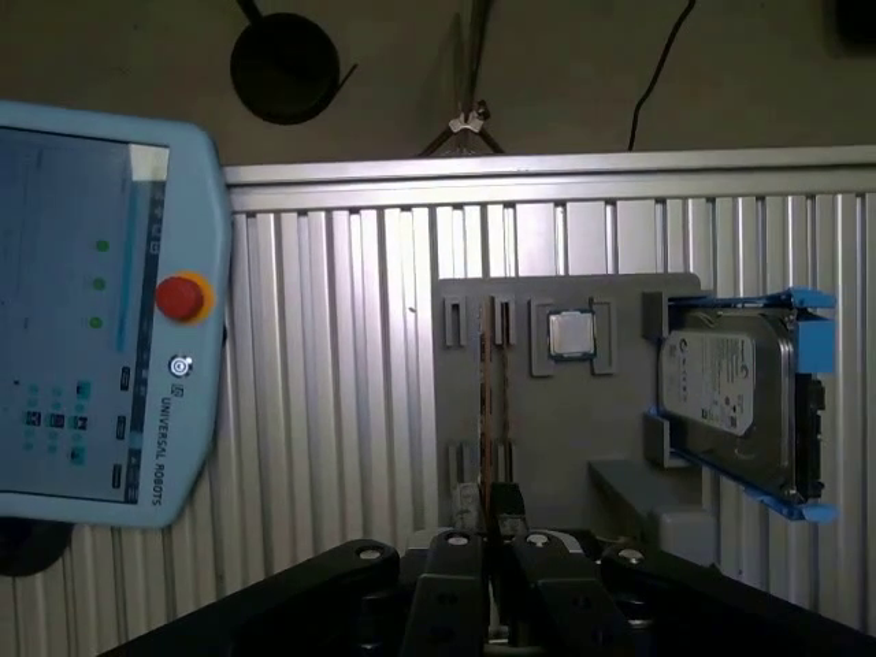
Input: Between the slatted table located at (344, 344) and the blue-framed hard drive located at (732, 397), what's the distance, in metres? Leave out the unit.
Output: 0.27
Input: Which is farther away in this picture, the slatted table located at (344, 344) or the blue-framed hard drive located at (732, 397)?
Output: slatted table
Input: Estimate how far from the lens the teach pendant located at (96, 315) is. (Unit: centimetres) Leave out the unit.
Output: 39
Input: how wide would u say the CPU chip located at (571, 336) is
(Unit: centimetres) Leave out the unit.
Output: 3
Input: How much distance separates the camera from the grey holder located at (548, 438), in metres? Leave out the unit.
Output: 0.42
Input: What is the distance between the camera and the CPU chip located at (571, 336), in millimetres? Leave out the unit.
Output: 403
